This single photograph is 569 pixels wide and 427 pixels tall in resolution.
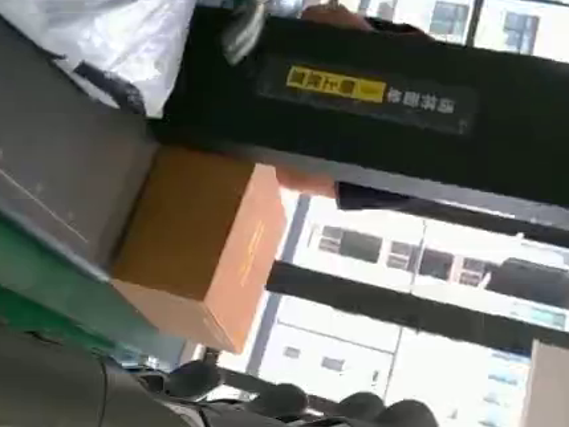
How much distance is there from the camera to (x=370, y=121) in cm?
53.1

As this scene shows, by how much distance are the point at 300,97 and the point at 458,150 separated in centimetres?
15.5

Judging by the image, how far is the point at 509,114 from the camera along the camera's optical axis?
0.508 meters

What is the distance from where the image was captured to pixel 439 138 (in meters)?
0.512

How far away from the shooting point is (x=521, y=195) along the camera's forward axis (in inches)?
18.86

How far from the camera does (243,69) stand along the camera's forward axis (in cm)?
57.7

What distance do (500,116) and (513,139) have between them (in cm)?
2.6

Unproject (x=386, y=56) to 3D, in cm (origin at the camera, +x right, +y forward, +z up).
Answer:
(9.7, 55.4, 14.8)

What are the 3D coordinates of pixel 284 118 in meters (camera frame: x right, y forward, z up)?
(0.000, 0.549, 0.089)

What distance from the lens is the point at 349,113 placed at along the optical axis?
0.538m

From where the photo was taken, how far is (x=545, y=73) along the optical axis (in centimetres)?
51.6

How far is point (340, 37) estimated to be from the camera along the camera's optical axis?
571 mm

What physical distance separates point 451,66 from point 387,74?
0.191 ft

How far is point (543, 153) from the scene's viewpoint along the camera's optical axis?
0.489 meters

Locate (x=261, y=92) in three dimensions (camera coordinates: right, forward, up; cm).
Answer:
(-2.2, 56.4, 11.6)
